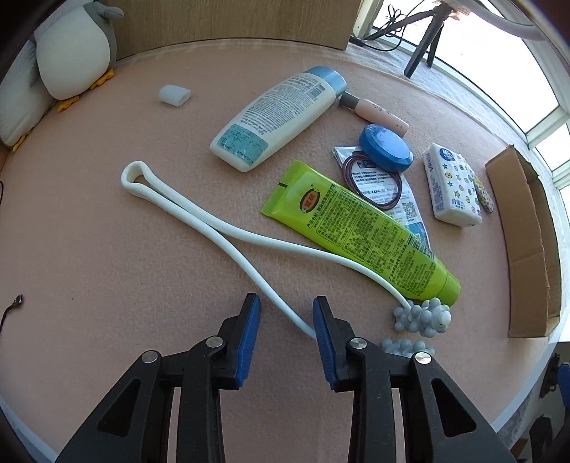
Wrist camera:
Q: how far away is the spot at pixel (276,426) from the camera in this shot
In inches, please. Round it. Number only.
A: 4
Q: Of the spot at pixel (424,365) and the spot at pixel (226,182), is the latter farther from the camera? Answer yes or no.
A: yes
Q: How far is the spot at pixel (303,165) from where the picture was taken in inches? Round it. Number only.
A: 6
